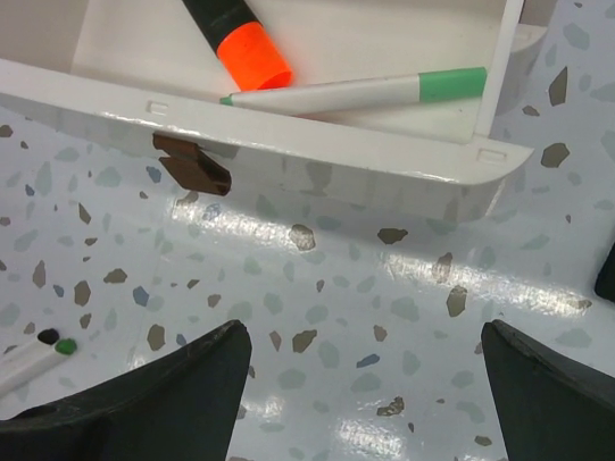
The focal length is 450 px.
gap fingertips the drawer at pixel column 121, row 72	8.3 inches.
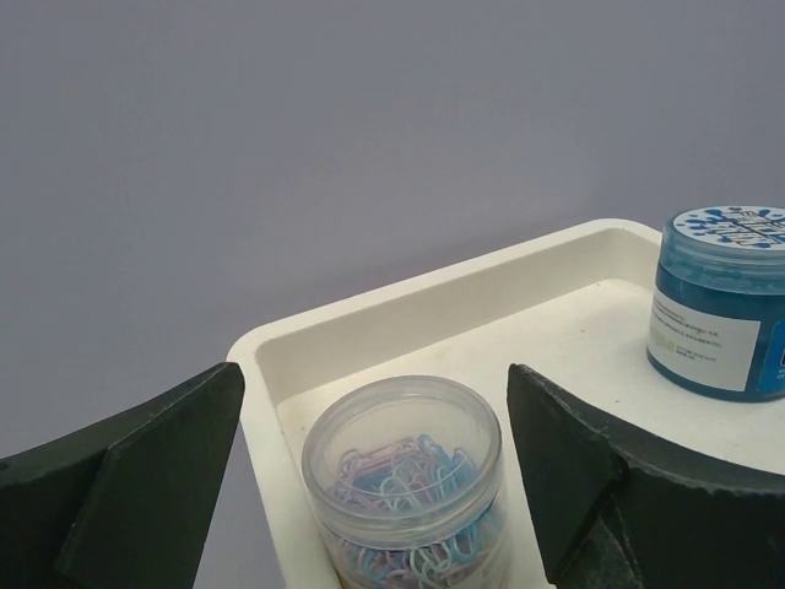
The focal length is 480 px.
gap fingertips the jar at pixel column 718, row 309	5.8 inches.
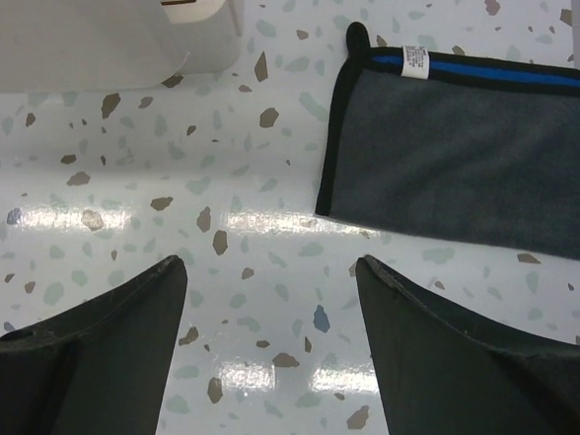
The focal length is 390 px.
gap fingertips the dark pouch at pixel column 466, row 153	9.3 inches.
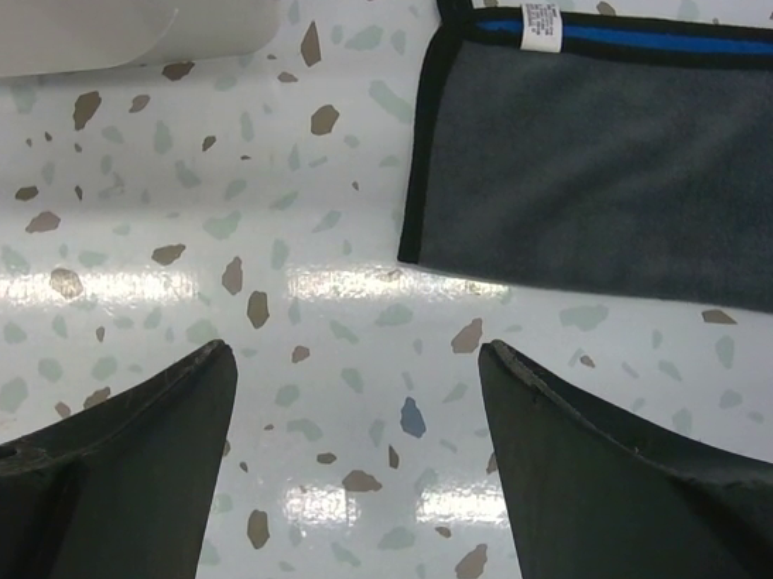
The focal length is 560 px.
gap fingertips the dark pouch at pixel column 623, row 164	8.7 inches.
